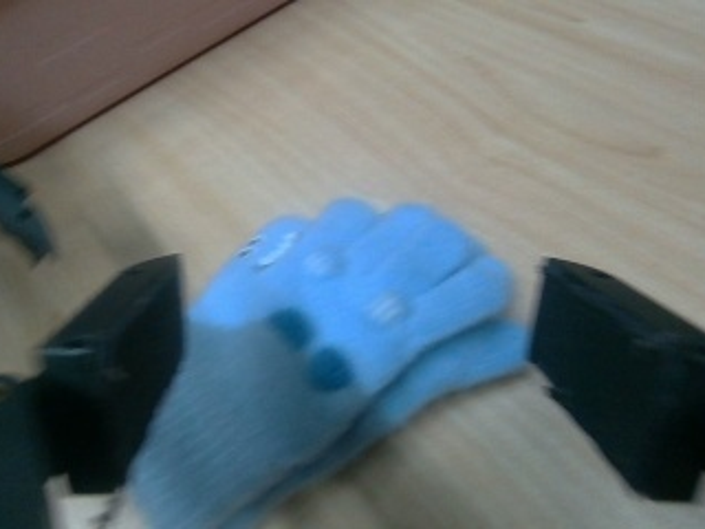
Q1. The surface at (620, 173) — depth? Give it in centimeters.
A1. The camera is 19.9 centimeters from the surface at (620, 173).

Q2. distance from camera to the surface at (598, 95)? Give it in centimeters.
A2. I'd estimate 22.4 centimeters.

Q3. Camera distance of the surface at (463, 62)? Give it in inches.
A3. Its depth is about 9.6 inches.

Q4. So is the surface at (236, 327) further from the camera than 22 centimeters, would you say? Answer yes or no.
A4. No

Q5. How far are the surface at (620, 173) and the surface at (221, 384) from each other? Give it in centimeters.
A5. Straight line: 17.2 centimeters.

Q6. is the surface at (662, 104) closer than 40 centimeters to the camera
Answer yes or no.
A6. Yes

